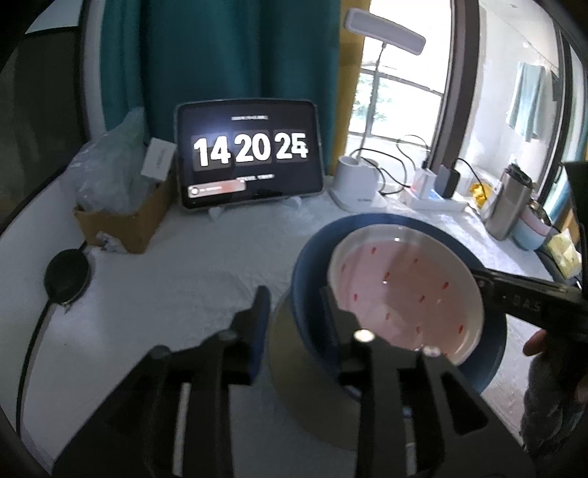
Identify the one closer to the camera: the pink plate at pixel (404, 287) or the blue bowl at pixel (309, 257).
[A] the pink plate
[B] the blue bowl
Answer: [B] the blue bowl
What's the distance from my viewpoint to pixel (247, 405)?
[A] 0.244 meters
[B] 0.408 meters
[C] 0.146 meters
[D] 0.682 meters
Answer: [C] 0.146 meters
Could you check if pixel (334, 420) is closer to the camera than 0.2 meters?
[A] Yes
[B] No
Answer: [A] Yes
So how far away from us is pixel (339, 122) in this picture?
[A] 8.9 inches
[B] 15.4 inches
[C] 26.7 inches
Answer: [B] 15.4 inches
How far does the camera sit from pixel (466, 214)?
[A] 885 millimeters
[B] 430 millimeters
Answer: [B] 430 millimeters
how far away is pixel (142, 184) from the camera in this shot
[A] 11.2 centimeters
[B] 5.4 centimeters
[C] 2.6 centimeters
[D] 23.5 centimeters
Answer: [D] 23.5 centimeters
